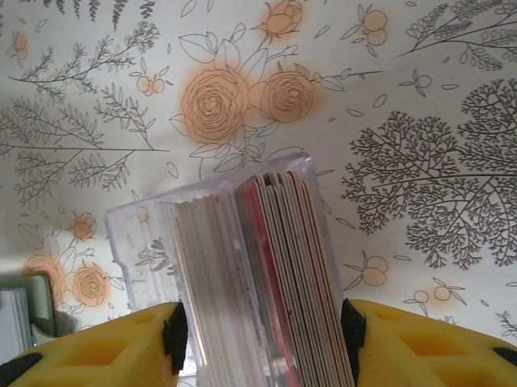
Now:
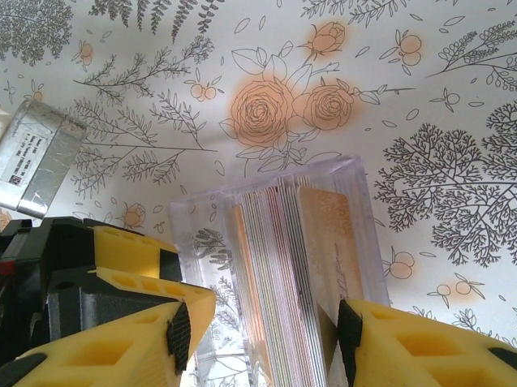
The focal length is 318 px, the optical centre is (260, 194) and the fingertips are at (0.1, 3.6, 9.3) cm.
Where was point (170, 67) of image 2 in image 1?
[113, 58]
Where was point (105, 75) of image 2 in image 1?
[43, 69]
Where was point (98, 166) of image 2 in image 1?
[42, 173]
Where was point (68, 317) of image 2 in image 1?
out of view
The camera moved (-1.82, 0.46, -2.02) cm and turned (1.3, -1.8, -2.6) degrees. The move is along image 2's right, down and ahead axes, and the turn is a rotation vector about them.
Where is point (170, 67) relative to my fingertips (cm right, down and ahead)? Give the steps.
Match in image 1: (113, 58)
Lens distortion: small
Without the rotation = (113, 58) rotated by (-1.3, 1.8, 2.6) degrees = (132, 62)
Shift in x = 132 − 170 = -38 px
Pixels from centre = 132 − 260 = -128 px
Depth = (focal length × move right − pixels from centre × move ahead) ÷ shift = (318 × (-1.82) − (-128) × (-2.02)) ÷ (-38) = (-578.76 − 258.56) ÷ (-38) = -837.32 ÷ (-38) = 22.0 cm
Right of the camera = (x − centre x) × depth ÷ focal length = (170 − 260) × 22.0 ÷ 318 = -6.2 cm
Down from the camera = (y − centre y) × depth ÷ focal length = (67 − 194) × 22.0 ÷ 318 = -8.8 cm
From the fingertips = (right, down, depth) − fingertips = (-6.2, -8.8, 22.0) − (0.1, 3.6, 9.3) = (-6.3, -12.4, 12.7) cm
Between the fingers? no
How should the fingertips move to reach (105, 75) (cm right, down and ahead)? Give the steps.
Match in image 1: (43, 69)
Lens distortion: small
Without the rotation = (43, 69) rotated by (-1.3, 1.8, 2.6) degrees = (65, 70)
Shift in x = 65 − 105 = -40 px
Pixels from centre = 65 − 260 = -195 px
Depth = (focal length × move right − pixels from centre × move ahead) ÷ shift = (318 × (-1.82) − (-195) × (-2.02)) ÷ (-40) = (-578.76 − 393.9) ÷ (-40) = -972.66 ÷ (-40) = 24.3 cm
Right of the camera ≈ -12.0 cm
Down from the camera ≈ -9.2 cm
From the fingertips = (right, down, depth) − fingertips = (-12.0, -9.2, 24.3) − (0.1, 3.6, 9.3) = (-12.1, -12.8, 15.0) cm
Between the fingers? no
